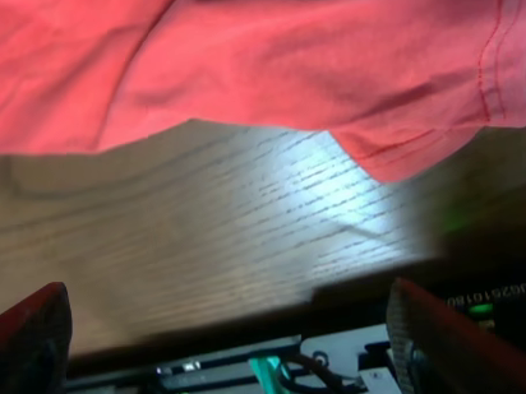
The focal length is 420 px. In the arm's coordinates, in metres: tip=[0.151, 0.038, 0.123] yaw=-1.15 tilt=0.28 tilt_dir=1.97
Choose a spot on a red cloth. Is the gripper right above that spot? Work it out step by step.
Red cloth: at (18, 43)
Going straight down, the gripper lands at: (298, 133)
Error right in the picture ≈ -0.171 m
Error up in the picture ≈ 0.035 m
Picture right, in the arm's axes = (cos(yaw), sin(yaw)) = (cos(-1.15), sin(-1.15)) = (0.408, -0.913)
Picture up, in the arm's axes = (-sin(yaw), cos(yaw)) = (0.913, 0.408)
Move = error right · picture right + error up · picture up = -0.171 · (0.408, -0.913) + 0.035 · (0.913, 0.408) = (-0.038, 0.170) m
Target = tip + move = (0.151, 0.038) + (-0.038, 0.170) = (0.113, 0.208) m
Length of the move = √((-0.038)² + 0.170²) = 0.174 m
Lined up (within 0.02 m)? 0.174 ≥ 0.02, so no
